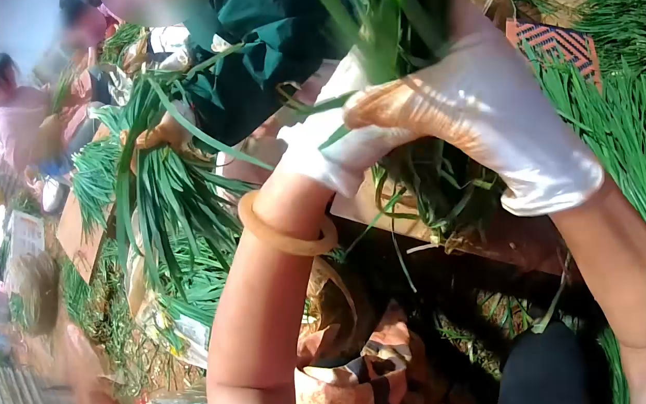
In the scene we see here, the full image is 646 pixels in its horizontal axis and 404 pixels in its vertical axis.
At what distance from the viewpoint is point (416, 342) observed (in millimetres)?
613

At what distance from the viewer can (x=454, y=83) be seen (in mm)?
126

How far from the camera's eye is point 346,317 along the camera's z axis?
0.619 m

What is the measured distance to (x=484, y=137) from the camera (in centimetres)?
12.8

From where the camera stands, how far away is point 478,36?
0.389 feet

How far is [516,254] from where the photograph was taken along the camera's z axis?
0.409m

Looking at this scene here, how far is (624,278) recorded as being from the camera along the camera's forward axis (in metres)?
0.125

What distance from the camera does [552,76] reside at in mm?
452

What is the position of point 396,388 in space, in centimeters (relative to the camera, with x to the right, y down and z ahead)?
(9.5, 27.2, 39.6)

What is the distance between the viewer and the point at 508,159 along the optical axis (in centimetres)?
12.7
